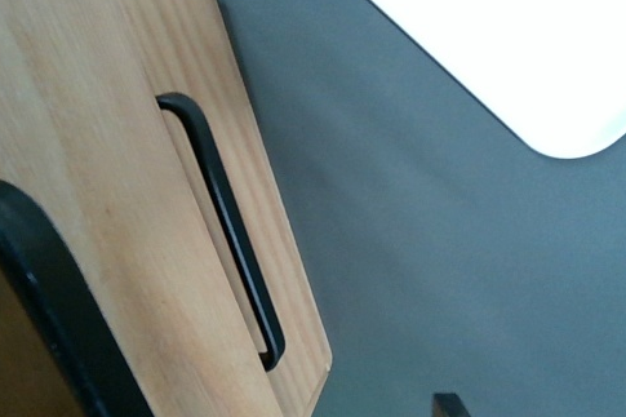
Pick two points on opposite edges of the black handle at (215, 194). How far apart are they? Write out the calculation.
True span ≈ 15.7 cm
Edges: (175, 93), (280, 355)
Span in pixels = √((280 - 175)² + (355 - 93)²) = 282 px
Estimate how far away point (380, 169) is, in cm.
36.1
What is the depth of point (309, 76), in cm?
34.8
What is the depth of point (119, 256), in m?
0.16
